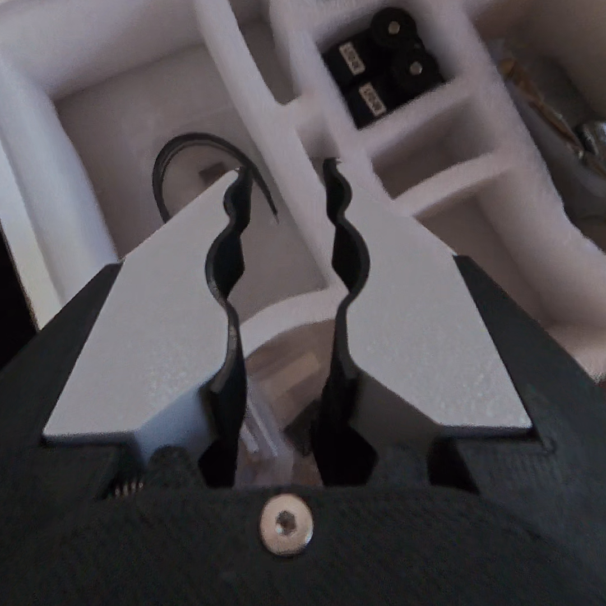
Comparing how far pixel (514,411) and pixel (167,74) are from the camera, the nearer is pixel (514,411).
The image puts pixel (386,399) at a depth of 0.07 m.
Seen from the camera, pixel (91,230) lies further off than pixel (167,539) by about 0.14 m.
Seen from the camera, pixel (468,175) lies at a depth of 0.18 m.
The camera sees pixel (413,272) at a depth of 0.09 m.
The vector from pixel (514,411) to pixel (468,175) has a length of 0.13 m.
